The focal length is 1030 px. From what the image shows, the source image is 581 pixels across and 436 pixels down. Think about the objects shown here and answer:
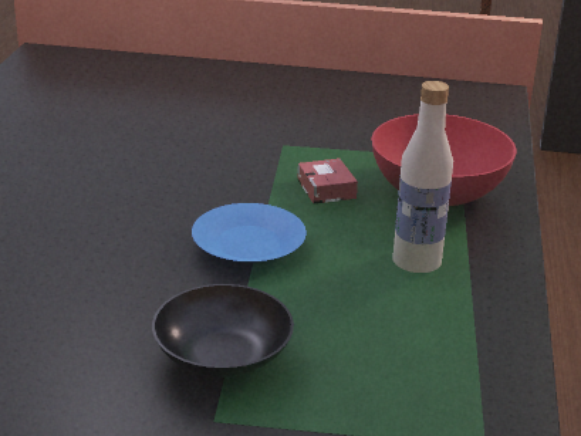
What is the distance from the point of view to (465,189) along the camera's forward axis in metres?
1.33

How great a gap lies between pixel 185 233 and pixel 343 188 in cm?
22.7

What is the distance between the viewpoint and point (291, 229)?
1306mm

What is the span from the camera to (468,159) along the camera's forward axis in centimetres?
147.1

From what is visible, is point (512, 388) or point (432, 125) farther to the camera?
point (432, 125)

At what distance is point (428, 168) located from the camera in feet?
3.88

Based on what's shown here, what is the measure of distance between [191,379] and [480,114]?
798 mm

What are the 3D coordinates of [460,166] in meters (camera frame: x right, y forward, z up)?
(0.242, 1.471, 0.073)

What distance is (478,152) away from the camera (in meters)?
1.47

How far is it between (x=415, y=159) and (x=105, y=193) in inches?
17.69

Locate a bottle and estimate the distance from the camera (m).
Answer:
(425, 186), 1.194 m

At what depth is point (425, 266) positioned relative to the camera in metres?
1.25

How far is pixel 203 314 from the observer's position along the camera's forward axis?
1139 millimetres

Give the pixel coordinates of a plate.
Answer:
[249,232]

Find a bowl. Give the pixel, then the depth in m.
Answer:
(222, 330), 1.133 m

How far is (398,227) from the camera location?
1244 mm

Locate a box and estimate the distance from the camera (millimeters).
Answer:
[327, 181], 1392 millimeters

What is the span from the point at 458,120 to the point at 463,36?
324 mm

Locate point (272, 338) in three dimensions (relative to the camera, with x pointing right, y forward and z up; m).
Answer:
(-0.020, 1.108, -0.129)
